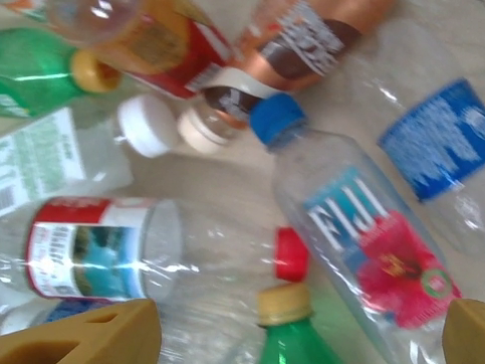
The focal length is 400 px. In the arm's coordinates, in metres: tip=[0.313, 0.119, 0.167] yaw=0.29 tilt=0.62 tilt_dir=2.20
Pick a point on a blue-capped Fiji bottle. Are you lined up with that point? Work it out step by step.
Blue-capped Fiji bottle: pixel (367, 252)
Where the gripper would land, going straight down: (350, 268)
Offset right in the picture ≈ 0.007 m
Offset up in the picture ≈ 0.007 m
Picture right, in the arm's axes = (cos(yaw), sin(yaw)) = (cos(0.29), sin(0.29)) = (0.958, 0.286)
Picture up, in the arm's axes = (-sin(yaw), cos(yaw)) = (-0.286, 0.958)
Move = offset right · picture right + offset up · picture up = 0.007 · (0.958, 0.286) + 0.007 · (-0.286, 0.958) = (0.005, 0.009) m
Goal = tip + move = (0.313, 0.119) + (0.005, 0.009) = (0.318, 0.128) m
Length of the move = √(0.005² + 0.009²) = 0.010 m
Lined up (within 0.02 m)? 0.010 < 0.02, so yes
